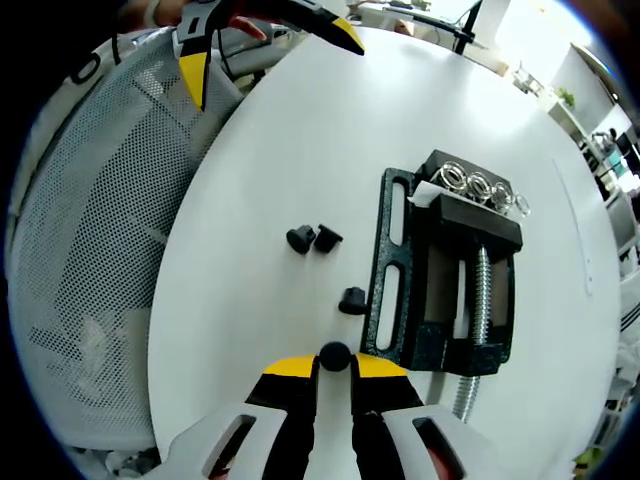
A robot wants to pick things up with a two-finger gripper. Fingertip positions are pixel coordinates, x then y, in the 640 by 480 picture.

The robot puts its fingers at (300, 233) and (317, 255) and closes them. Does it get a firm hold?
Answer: No

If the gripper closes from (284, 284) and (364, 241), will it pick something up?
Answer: No

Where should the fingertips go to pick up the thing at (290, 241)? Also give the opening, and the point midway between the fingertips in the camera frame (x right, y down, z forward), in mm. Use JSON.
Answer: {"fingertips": [[311, 214], [316, 268]], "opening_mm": 40, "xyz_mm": [-11, -10, 147]}

